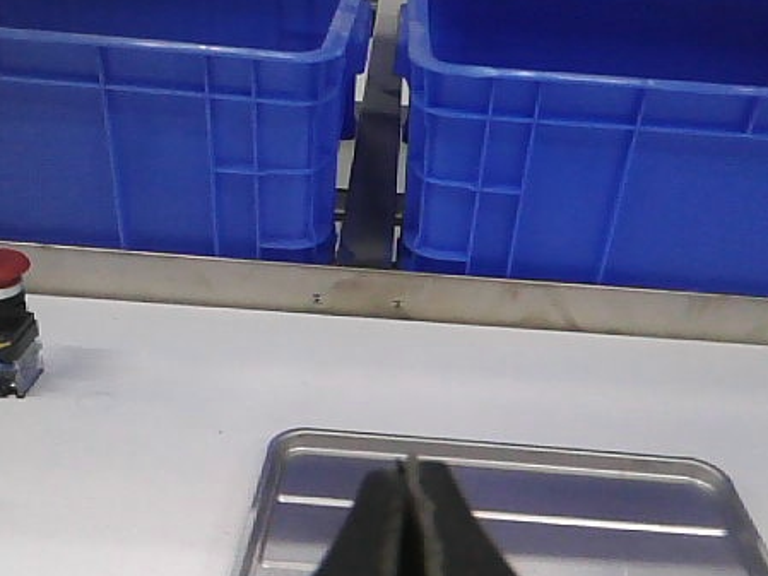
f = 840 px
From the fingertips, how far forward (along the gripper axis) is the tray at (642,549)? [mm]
229 millimeters.

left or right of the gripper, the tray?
Right.

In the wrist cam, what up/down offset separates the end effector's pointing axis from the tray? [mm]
Down 174 millimeters.

